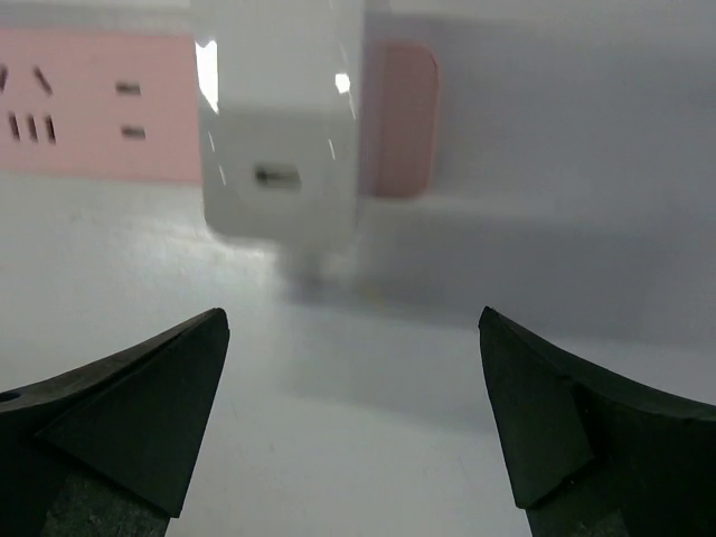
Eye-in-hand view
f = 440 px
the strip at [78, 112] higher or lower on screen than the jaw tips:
higher
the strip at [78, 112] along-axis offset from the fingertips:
4.0 centimeters
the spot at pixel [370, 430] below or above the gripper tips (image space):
below
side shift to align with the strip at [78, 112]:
left by 8.4 centimeters
